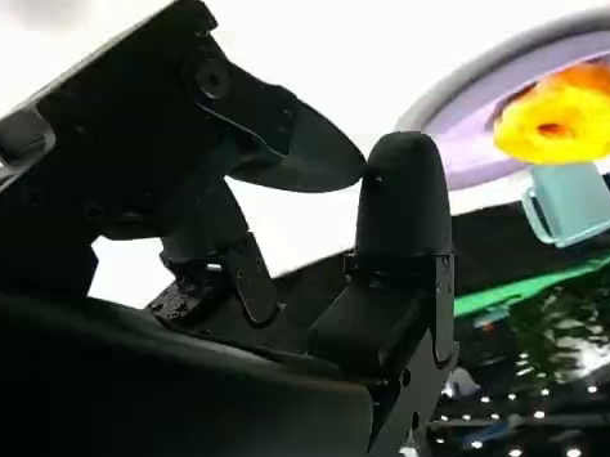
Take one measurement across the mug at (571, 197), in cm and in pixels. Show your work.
Real size ~ 9.0 cm
Edge pixels: (528, 219), (603, 182)
Apparent size = sqrt((603 - 528)**2 + (219 - 182)**2) = 84 px
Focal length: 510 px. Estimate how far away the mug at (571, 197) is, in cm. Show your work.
Depth = focal length * real size / apparent size = 510 * 9.0 / 84 = 54.6 cm
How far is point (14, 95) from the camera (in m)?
0.192
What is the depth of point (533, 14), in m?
0.267
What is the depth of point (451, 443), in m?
5.207
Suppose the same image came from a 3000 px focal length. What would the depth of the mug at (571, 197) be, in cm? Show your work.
Depth = focal length * real size / apparent size = 3000 * 9.0 / 84 = 321.4 cm
